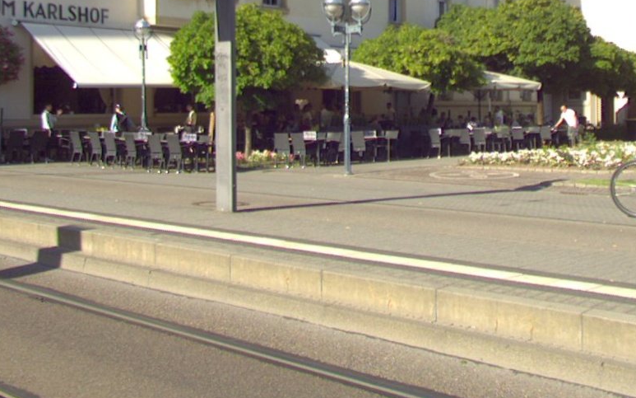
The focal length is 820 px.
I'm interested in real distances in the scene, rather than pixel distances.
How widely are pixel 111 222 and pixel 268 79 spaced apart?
12.0m

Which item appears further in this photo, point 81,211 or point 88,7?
point 88,7

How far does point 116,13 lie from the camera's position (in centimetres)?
2605

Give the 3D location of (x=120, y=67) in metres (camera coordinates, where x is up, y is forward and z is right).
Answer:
(3.67, 23.63, -5.70)

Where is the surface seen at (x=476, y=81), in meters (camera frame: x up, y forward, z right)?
(3.92, 28.04, 5.52)

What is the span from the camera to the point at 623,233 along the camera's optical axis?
8.33 m

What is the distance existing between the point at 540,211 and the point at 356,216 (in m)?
2.51

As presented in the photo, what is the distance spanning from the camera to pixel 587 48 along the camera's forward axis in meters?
33.8

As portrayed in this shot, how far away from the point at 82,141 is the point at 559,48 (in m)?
18.9

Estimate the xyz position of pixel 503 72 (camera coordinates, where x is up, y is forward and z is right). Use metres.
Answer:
(5.49, 36.57, 8.39)

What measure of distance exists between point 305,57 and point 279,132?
170 inches

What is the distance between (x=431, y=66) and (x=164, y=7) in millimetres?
9136

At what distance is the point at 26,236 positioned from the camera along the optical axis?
8.77 m

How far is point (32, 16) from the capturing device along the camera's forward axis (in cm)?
2396

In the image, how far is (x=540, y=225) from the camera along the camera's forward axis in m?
9.04

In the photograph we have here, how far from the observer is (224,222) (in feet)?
29.5

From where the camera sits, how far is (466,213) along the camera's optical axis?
10.5m

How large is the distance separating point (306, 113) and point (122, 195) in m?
17.6

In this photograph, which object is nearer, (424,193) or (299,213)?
(299,213)

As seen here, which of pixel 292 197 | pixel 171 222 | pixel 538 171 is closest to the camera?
pixel 171 222

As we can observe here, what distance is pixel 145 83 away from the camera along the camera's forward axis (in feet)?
76.5

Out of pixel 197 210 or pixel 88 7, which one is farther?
pixel 88 7

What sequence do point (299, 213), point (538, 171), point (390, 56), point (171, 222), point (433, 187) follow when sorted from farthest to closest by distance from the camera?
point (390, 56)
point (538, 171)
point (433, 187)
point (299, 213)
point (171, 222)
